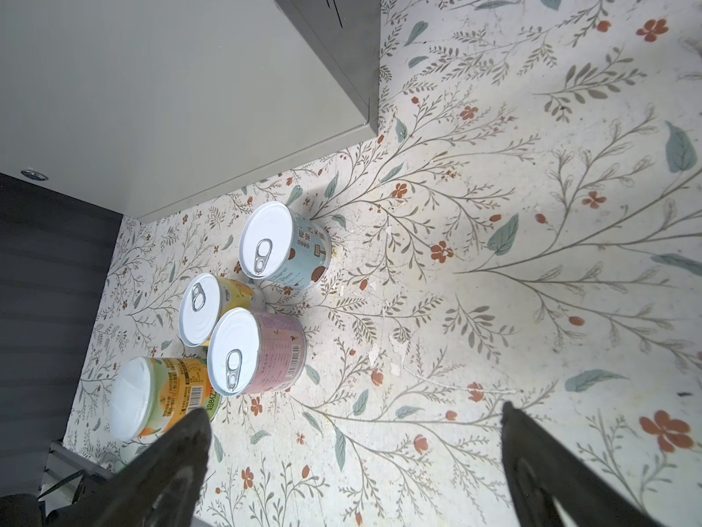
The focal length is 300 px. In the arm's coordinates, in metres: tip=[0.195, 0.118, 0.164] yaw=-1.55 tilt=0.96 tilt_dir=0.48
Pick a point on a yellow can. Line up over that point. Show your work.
Yellow can: at (213, 308)
Where the gripper would land: (466, 395)
Error right in the image ≈ -0.234 m
Error up in the image ≈ 0.076 m
Image right, in the arm's axes = (cos(yaw), sin(yaw)) = (cos(-1.55), sin(-1.55)) = (0.021, -1.000)
Image up, in the arm's axes = (-sin(yaw), cos(yaw)) = (1.000, 0.021)
Move = error right * image right + error up * image up = -0.234 * (0.021, -1.000) + 0.076 * (1.000, 0.021) = (0.071, 0.236) m
Goal = tip + move = (0.195, 0.118) + (0.071, 0.236) = (0.266, 0.354) m
Length of the move = sqrt(0.071^2 + 0.236^2) = 0.246 m
Lined up before moving (within 0.02 m)? 0.246 >= 0.02, so no
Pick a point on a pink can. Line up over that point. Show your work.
Pink can: at (256, 351)
Where the gripper would land: (466, 395)
Error right in the image ≈ -0.159 m
Error up in the image ≈ 0.031 m
Image right, in the arm's axes = (cos(yaw), sin(yaw)) = (cos(-1.55), sin(-1.55)) = (0.021, -1.000)
Image up, in the arm's axes = (-sin(yaw), cos(yaw)) = (1.000, 0.021)
Move = error right * image right + error up * image up = -0.159 * (0.021, -1.000) + 0.031 * (1.000, 0.021) = (0.028, 0.160) m
Goal = tip + move = (0.195, 0.118) + (0.028, 0.160) = (0.223, 0.278) m
Length of the move = sqrt(0.028^2 + 0.160^2) = 0.162 m
Lined up before moving (within 0.02 m)? 0.162 >= 0.02, so no
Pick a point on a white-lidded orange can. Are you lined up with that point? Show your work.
White-lidded orange can: at (152, 404)
Where the gripper would land: (466, 395)
Error right in the image ≈ -0.288 m
Error up in the image ≈ -0.012 m
Image right, in the arm's axes = (cos(yaw), sin(yaw)) = (cos(-1.55), sin(-1.55)) = (0.021, -1.000)
Image up, in the arm's axes = (-sin(yaw), cos(yaw)) = (1.000, 0.021)
Move = error right * image right + error up * image up = -0.288 * (0.021, -1.000) + (-0.012) * (1.000, 0.021) = (-0.018, 0.288) m
Goal = tip + move = (0.195, 0.118) + (-0.018, 0.288) = (0.177, 0.406) m
Length of the move = sqrt((-0.018)^2 + 0.288^2) = 0.289 m
Lined up (within 0.02 m)? 0.289 >= 0.02, so no
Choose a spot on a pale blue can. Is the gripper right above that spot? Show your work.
Pale blue can: at (286, 246)
Where the gripper would land: (466, 395)
Error right in the image ≈ -0.133 m
Error up in the image ≈ 0.118 m
Image right, in the arm's axes = (cos(yaw), sin(yaw)) = (cos(-1.55), sin(-1.55)) = (0.021, -1.000)
Image up, in the arm's axes = (-sin(yaw), cos(yaw)) = (1.000, 0.021)
Move = error right * image right + error up * image up = -0.133 * (0.021, -1.000) + 0.118 * (1.000, 0.021) = (0.115, 0.135) m
Goal = tip + move = (0.195, 0.118) + (0.115, 0.135) = (0.310, 0.253) m
Length of the move = sqrt(0.115^2 + 0.135^2) = 0.177 m
Lined up (within 0.02 m)? 0.177 >= 0.02, so no
